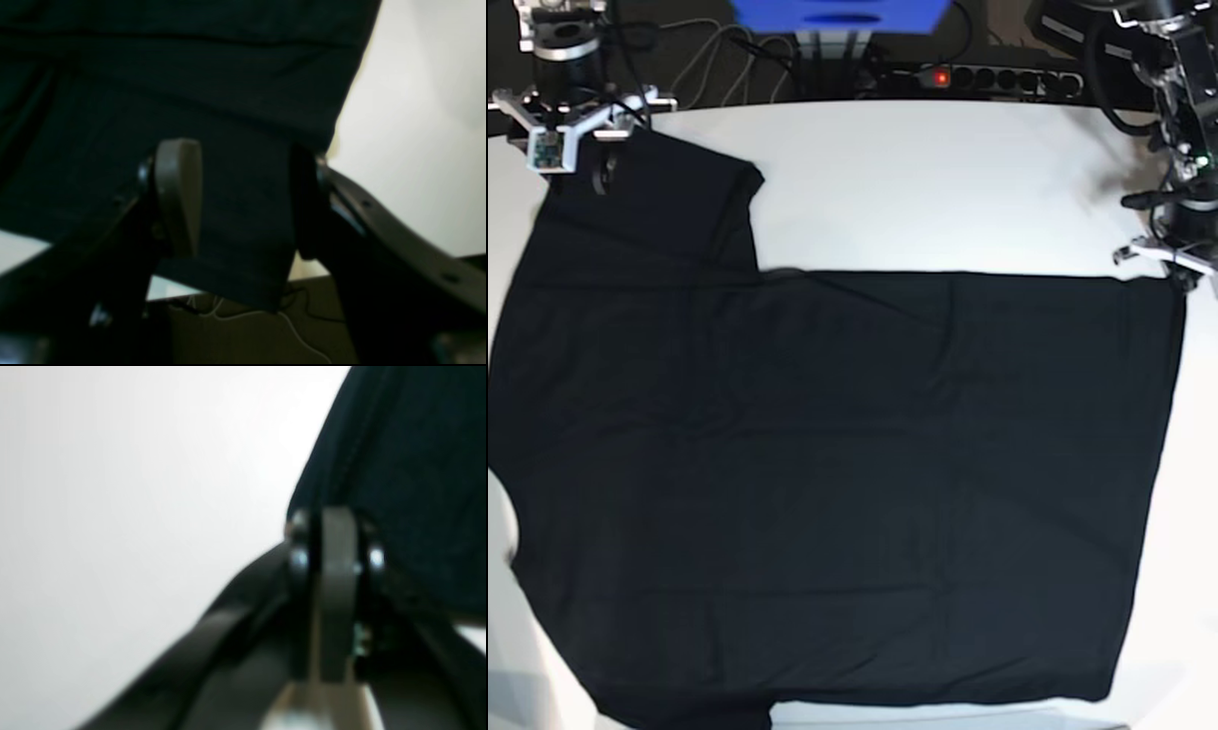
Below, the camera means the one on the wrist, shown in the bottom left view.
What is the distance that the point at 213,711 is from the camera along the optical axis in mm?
68

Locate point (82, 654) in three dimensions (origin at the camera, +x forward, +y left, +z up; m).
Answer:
(0.144, 0.050, -0.034)

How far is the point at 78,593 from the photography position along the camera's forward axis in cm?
14.8

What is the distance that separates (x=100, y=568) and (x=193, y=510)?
36 mm

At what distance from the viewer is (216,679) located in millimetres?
68

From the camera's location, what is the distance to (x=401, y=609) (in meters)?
0.080

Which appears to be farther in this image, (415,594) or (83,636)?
(83,636)

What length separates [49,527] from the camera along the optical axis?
0.154 metres

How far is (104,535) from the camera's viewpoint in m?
0.149

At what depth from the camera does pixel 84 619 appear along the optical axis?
0.478 feet

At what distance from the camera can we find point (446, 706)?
0.196 ft

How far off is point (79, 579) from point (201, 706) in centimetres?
9.8

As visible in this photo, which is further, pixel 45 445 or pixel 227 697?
pixel 45 445

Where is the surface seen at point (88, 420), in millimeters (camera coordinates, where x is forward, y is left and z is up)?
(157, 52, 44)

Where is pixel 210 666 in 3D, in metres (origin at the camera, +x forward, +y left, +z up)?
(0.069, 0.005, -0.019)

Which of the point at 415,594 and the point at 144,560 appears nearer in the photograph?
the point at 415,594

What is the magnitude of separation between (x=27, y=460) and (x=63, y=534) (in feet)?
0.099

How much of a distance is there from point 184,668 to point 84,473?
106 mm

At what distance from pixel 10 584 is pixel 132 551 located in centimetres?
4.2

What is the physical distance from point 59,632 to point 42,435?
2.70 inches

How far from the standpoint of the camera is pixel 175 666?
0.069 m
